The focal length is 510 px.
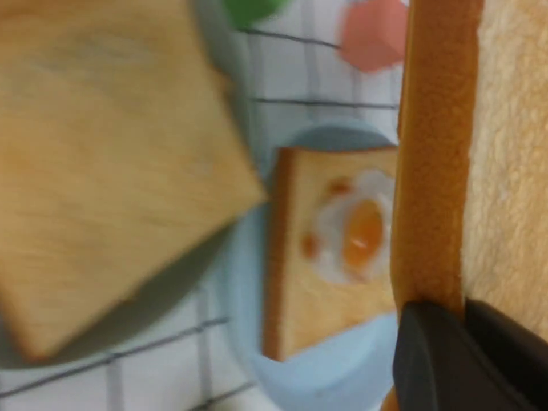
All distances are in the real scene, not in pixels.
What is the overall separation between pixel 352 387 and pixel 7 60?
0.845 ft

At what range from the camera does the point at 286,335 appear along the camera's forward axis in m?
0.262

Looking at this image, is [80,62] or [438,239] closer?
[438,239]

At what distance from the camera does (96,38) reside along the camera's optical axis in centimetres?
17.6

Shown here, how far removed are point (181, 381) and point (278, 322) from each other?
2.17 inches

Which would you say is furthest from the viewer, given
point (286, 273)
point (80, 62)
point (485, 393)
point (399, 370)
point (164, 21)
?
point (286, 273)

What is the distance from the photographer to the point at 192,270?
0.224 metres

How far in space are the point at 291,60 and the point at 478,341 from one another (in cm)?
23.4

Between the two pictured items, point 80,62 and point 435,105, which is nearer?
point 435,105

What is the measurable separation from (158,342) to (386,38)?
22.6 centimetres

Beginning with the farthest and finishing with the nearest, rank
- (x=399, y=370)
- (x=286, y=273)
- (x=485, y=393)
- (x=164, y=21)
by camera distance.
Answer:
1. (x=286, y=273)
2. (x=164, y=21)
3. (x=399, y=370)
4. (x=485, y=393)

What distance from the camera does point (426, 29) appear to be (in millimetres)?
102

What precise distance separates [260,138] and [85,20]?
12.3 cm

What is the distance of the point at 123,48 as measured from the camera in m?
0.182

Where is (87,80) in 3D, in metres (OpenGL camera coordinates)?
(-0.063, 0.042, -0.173)

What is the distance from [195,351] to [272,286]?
49mm

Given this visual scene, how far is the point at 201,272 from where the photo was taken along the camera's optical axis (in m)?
0.226

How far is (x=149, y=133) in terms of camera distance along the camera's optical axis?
7.38 inches

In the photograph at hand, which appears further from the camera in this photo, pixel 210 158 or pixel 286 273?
pixel 286 273

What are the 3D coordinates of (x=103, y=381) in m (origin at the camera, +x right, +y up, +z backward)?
(-0.070, -0.073, -0.209)

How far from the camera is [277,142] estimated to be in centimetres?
28.8

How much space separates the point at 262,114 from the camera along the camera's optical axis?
0.285 meters

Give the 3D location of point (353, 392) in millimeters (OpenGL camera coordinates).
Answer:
(47, -113, -313)
